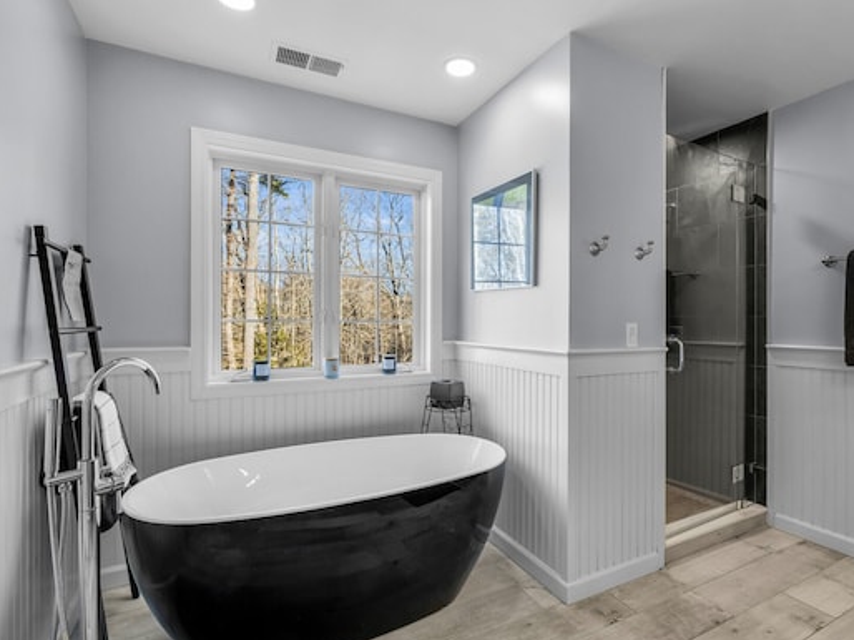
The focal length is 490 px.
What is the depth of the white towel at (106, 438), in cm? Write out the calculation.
Edges: (80, 394), (128, 487)
Actual size ≈ 38.9 cm
Size in pixels = √((128 - 80)² + (487 - 394)²) = 105 px
Distance from the camera = focal length · actual size / size in pixels = 490 · 38.9 / 105 = 181.5 cm
